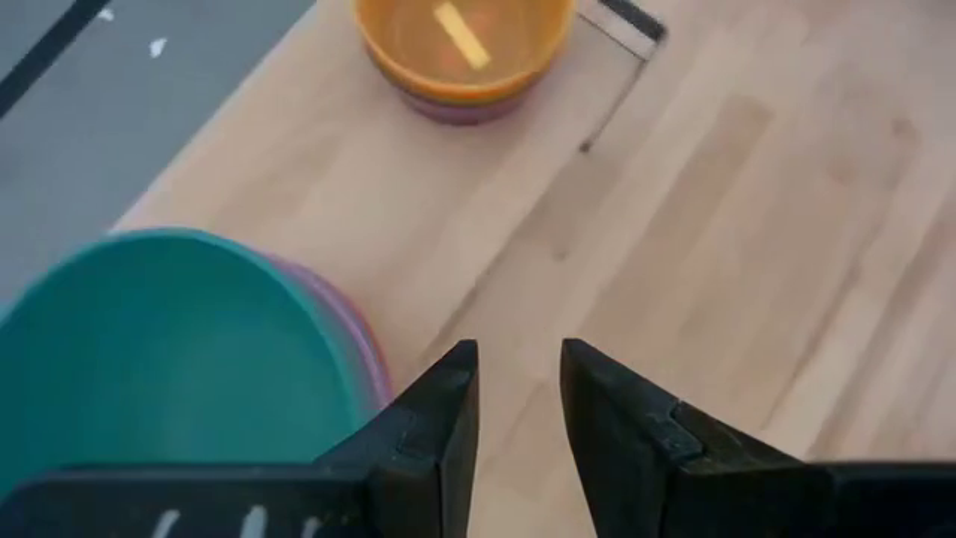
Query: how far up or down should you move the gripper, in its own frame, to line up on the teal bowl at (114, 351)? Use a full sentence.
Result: In the tool frame, the vertical correction needed to align with the teal bowl at (114, 351) is 4.8 centimeters down.
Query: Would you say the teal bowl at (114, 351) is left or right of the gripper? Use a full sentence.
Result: The lateral correction needed for the teal bowl is to the left.
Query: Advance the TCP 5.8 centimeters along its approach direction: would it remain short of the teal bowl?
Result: Yes.
